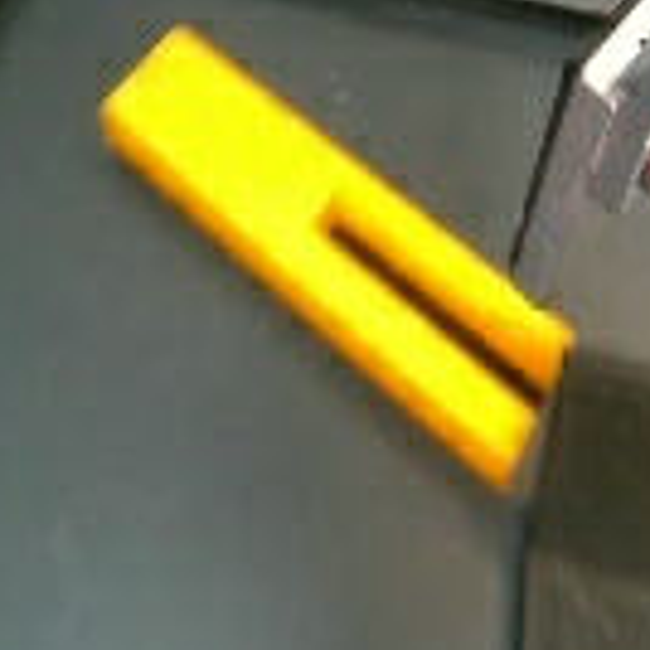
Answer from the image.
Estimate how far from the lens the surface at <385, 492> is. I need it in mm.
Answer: Roughly 207 mm.
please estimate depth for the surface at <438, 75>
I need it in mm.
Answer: Roughly 264 mm.
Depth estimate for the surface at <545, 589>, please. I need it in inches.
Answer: Roughly 7.5 in.
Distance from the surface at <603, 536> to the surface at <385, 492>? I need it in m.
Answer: Roughly 0.055 m.
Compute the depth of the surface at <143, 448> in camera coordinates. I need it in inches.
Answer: Roughly 8.3 in.
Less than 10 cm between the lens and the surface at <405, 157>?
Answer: No.
